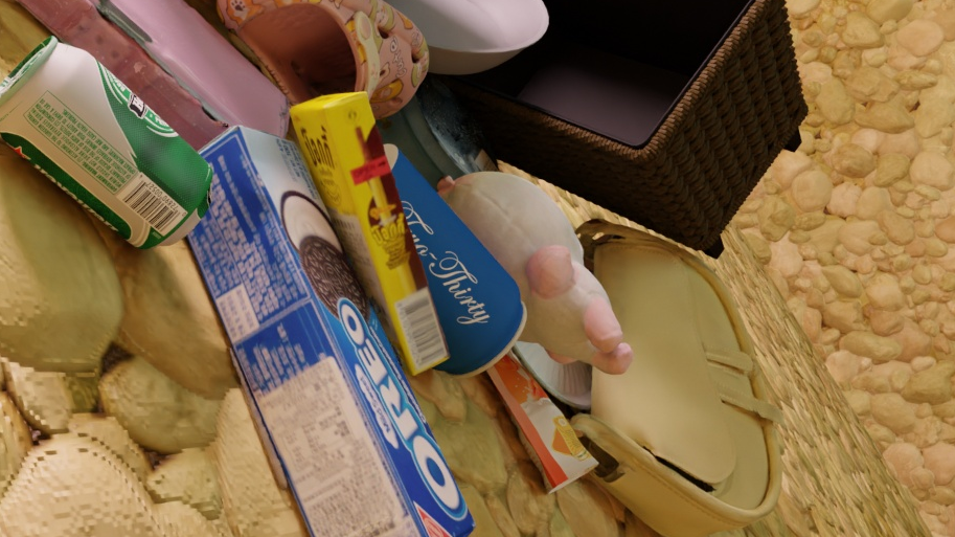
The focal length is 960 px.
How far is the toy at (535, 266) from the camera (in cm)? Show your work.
Endpoints: (491, 171), (602, 371)
Physical size ≈ 16.2 cm
Size in pixels = √((602 − 491)² + (371 − 171)²) = 229 px
Distance = focal length × physical size / size in pixels = 960 × 16.2 / 229 = 67.9 cm
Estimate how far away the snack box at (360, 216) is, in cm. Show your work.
Endpoints: (324, 96), (419, 373)
Physical size ≈ 15.6 cm
Size in pixels = √((419 − 324)² + (373 − 96)²) = 293 px
Distance = focal length × physical size / size in pixels = 960 × 15.6 / 293 = 51.1 cm
